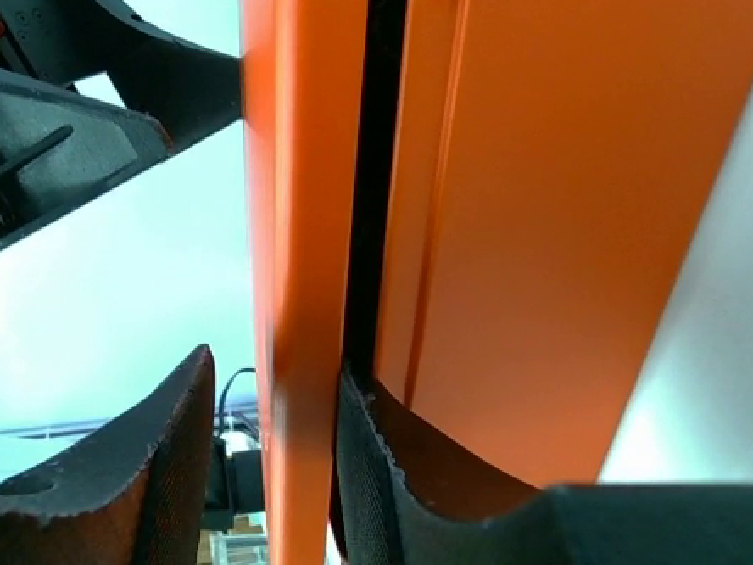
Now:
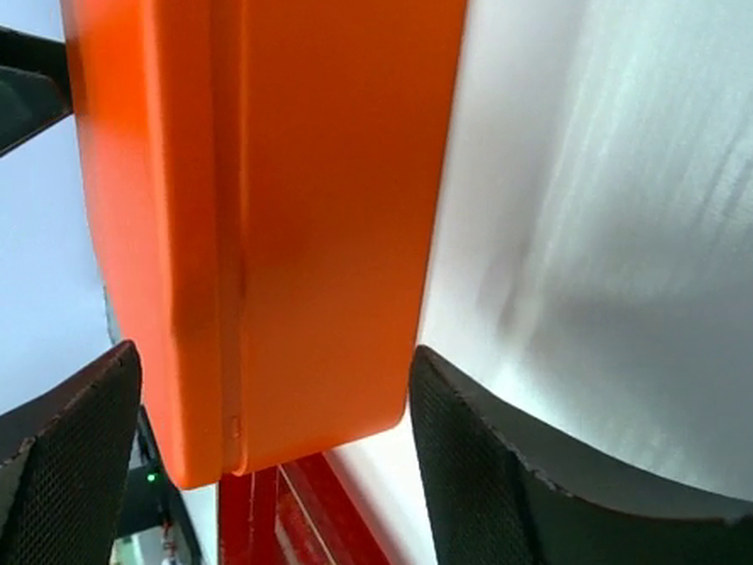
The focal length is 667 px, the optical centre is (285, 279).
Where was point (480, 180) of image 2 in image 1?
[717, 326]
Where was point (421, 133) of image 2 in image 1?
[644, 258]
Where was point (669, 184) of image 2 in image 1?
out of view
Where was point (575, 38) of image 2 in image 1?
out of view
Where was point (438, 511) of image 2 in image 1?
on the gripper
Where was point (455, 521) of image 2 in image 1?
on the gripper
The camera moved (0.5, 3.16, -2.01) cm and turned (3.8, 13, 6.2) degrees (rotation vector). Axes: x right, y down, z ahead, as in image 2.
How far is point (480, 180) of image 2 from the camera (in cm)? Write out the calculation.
Same point in image 1: (717, 326)
Lens distortion: small
Corrected for the turn = (717, 326) rotated by (-3.8, -13, -6.2) degrees = (533, 329)
Disparity in y = 329 - 180 = 149 px
Pixels from centre = 329 - 279 = 50 px
Depth = (focal length * move down - pixels from centre * move ahead) / disparity = (667 * 3.16 - 50 * (-2.01)) / 149 = (2107.72 - (-100.5)) / 149 = 2208.22 / 149 = 14.8 cm
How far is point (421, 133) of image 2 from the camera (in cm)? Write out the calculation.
Same point in image 1: (644, 258)
Lens distortion: small
Corrected for the turn = (644, 258) rotated by (-3.8, -13, -6.2) degrees = (466, 275)
Disparity in y = 275 - 133 = 142 px
Pixels from centre = 275 - 279 = -4 px
Depth = (focal length * move down - pixels from centre * move ahead) / disparity = (667 * 3.16 - (-4) * (-2.01)) / 142 = (2107.72 - 8.04) / 142 = 2099.68 / 142 = 14.8 cm
